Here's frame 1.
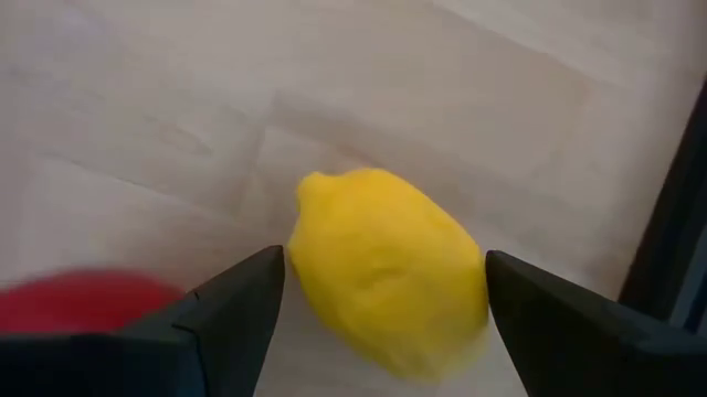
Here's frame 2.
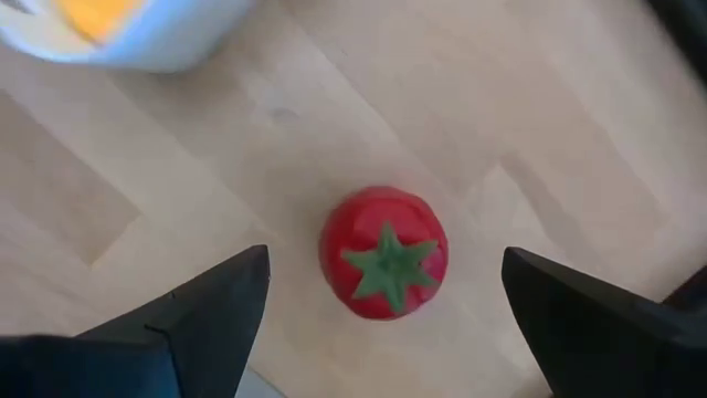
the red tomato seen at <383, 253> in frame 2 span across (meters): 0.062
